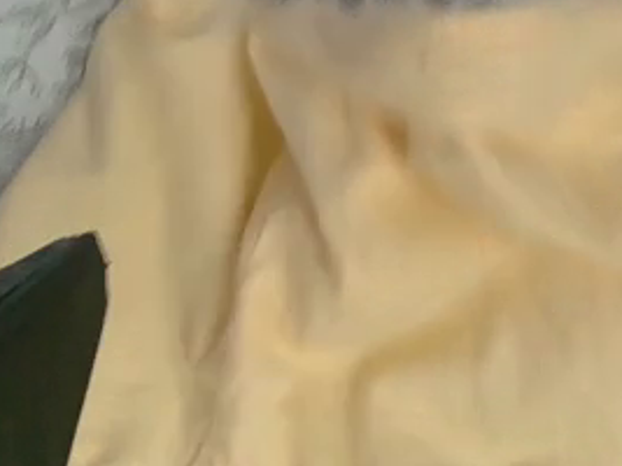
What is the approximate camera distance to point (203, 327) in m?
0.373

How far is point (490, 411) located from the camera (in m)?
0.385

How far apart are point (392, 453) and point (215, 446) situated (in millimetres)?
66

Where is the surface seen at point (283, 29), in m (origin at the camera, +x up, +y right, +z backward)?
(0.072, -0.009, -0.350)

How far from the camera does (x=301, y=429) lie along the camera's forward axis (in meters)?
0.375

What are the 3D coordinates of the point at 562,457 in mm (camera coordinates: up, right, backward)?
(-87, 98, -390)

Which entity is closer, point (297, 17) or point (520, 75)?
point (520, 75)

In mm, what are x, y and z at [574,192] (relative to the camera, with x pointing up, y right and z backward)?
(13, 82, -304)

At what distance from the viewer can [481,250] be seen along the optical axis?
0.347 metres

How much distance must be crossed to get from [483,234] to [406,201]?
29 millimetres

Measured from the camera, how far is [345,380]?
381 millimetres

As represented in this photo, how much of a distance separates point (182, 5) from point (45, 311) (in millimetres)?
272

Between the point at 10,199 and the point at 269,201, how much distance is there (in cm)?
9.2

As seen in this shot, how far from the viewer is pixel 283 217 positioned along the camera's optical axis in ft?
1.165

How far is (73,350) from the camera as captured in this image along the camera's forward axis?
14.2 centimetres

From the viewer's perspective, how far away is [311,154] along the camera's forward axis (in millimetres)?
332

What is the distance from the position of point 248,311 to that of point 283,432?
0.155ft

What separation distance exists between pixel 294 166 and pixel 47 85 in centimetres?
9.9

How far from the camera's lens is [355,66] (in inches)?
11.86
